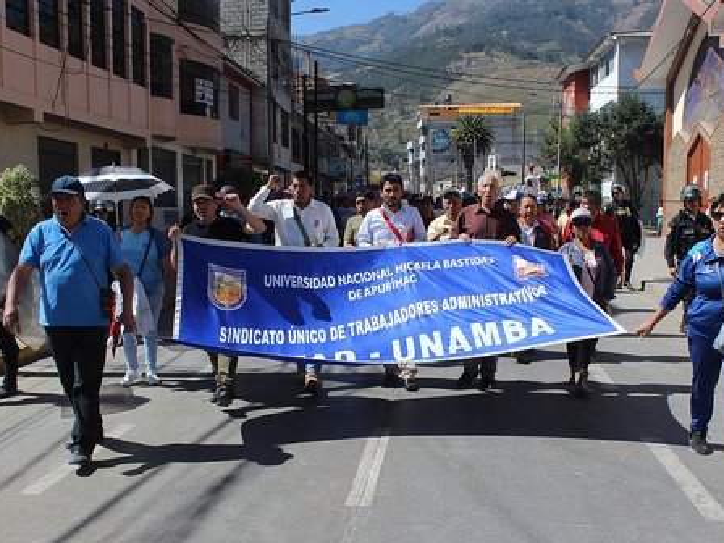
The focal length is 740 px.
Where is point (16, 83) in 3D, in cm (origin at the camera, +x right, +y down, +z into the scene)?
(-747, -408, 1645)

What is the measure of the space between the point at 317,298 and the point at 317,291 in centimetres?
6

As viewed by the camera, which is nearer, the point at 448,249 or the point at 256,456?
the point at 256,456

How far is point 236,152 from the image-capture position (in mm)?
34793

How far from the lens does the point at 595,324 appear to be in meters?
5.55

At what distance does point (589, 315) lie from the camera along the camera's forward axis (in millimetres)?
5634

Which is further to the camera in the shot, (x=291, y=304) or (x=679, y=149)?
(x=679, y=149)

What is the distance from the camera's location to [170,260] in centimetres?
729

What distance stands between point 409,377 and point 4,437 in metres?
3.43

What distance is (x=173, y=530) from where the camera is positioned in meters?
4.02

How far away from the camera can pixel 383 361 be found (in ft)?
18.7

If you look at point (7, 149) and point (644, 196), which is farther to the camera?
point (644, 196)

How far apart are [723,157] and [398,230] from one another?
24.2 meters

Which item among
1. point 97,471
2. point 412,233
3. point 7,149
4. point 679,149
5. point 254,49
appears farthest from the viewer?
point 254,49

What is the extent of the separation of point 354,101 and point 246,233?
118 feet

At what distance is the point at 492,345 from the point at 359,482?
160 centimetres

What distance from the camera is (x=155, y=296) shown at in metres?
7.54

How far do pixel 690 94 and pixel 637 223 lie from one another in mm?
22268

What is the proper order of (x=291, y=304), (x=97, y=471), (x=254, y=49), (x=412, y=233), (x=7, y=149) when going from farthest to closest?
1. (x=254, y=49)
2. (x=7, y=149)
3. (x=412, y=233)
4. (x=291, y=304)
5. (x=97, y=471)

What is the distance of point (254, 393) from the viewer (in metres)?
7.00

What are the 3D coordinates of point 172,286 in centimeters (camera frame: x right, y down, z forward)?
(-199, 16, 788)

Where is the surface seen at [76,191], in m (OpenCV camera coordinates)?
(-1.92, -0.54, 5.09)

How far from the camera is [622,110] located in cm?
4198
